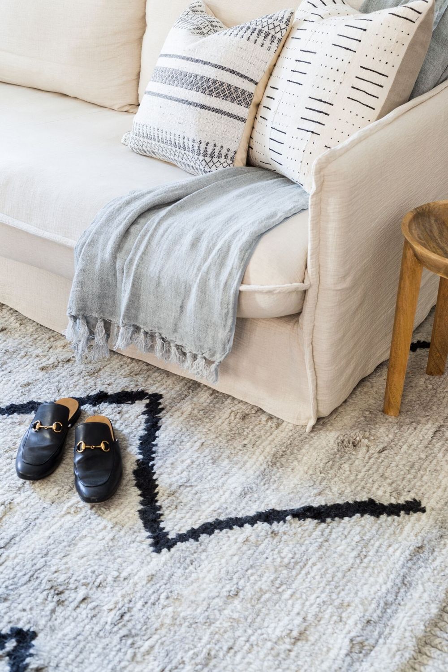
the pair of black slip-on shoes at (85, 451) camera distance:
94.4 in
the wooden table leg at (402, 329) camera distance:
96.3 in
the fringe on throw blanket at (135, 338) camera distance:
99.6 in
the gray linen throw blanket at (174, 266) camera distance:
94.5 in
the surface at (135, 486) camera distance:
94.1 in
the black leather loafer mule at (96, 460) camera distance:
93.5 in
